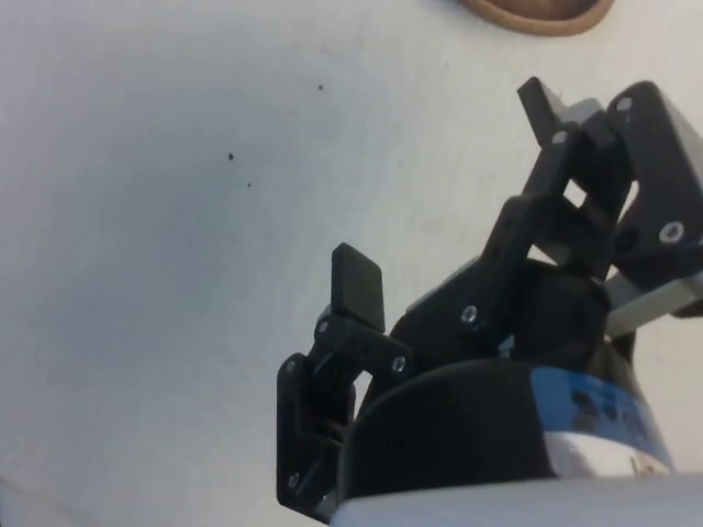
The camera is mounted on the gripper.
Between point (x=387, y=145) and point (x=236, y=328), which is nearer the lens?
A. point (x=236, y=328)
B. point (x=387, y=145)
B
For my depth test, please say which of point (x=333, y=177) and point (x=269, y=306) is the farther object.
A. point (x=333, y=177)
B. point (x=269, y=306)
B
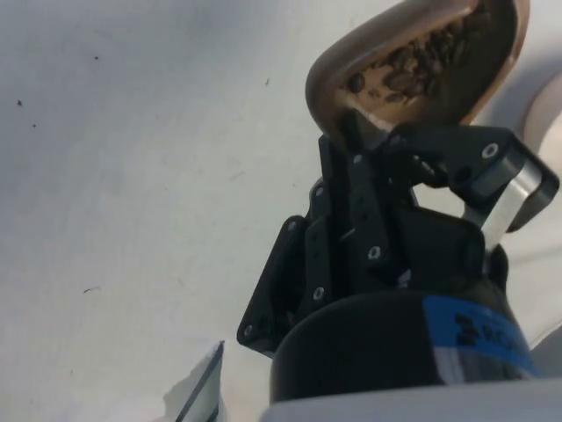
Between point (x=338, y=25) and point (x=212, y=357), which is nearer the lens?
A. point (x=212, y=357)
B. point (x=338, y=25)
B
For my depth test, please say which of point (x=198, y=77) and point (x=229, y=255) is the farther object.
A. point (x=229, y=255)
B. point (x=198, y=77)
A
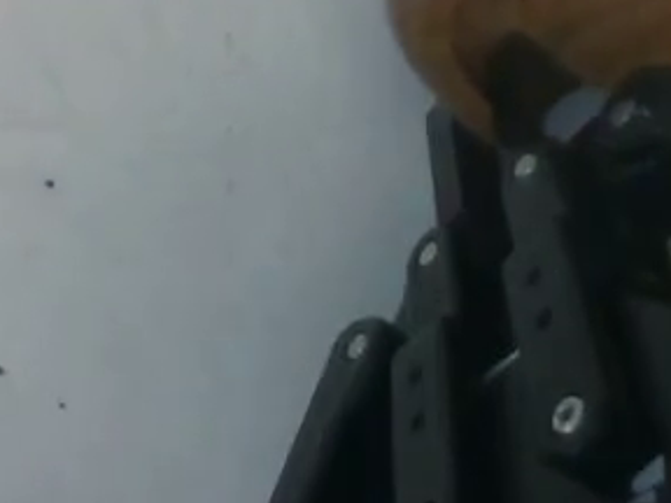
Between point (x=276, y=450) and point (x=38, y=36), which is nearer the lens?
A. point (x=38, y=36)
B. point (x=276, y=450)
A
